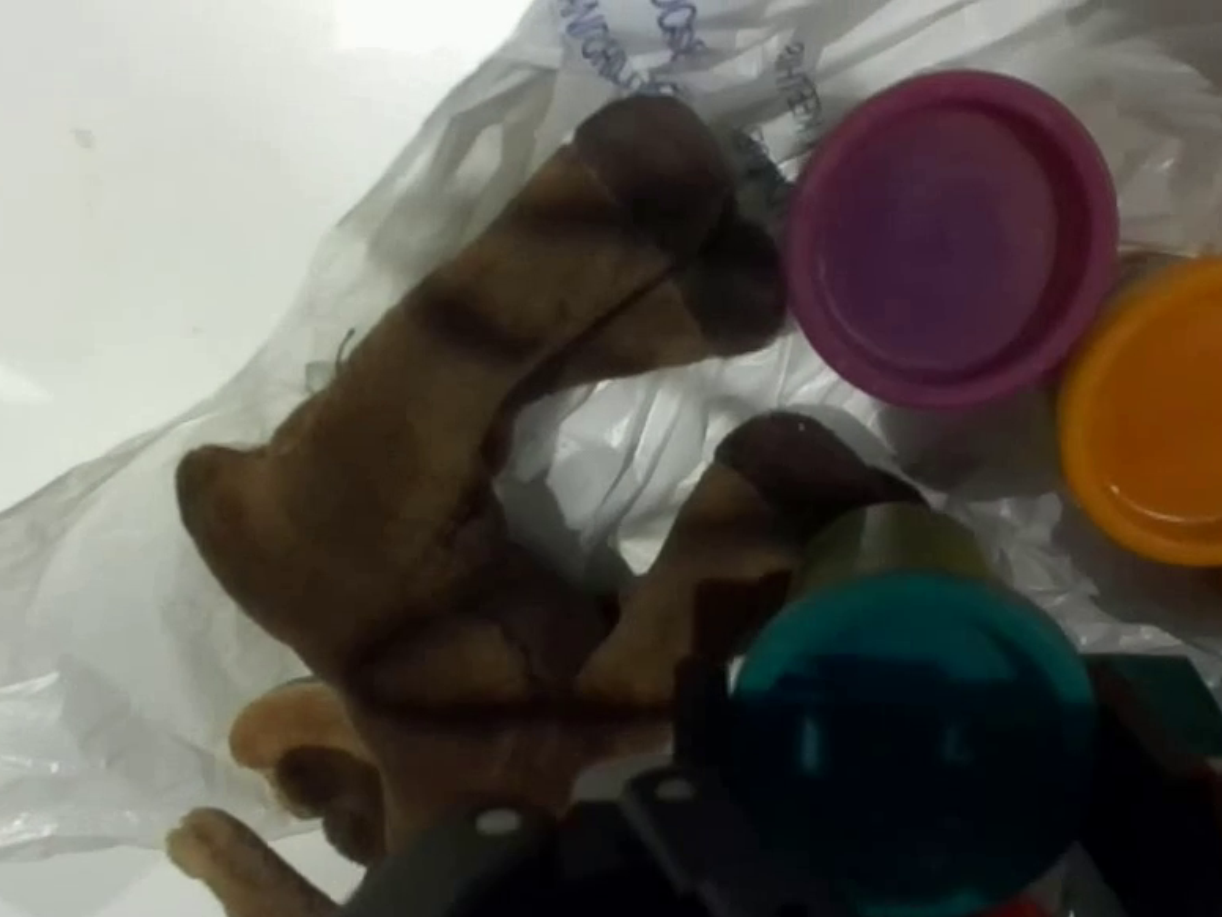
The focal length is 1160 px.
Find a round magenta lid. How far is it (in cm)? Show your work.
Location: (953, 219)
Edges: (952, 73), (952, 407)
Apparent span = 407 − 73 = 334 px
Actual span ≈ 5.0 cm
Distance from the camera = focal length × actual span / apparent span = 1160 × 5.0 / 334 = 17.4 cm
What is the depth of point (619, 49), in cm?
16.4
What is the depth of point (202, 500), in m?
0.216
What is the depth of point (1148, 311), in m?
0.183
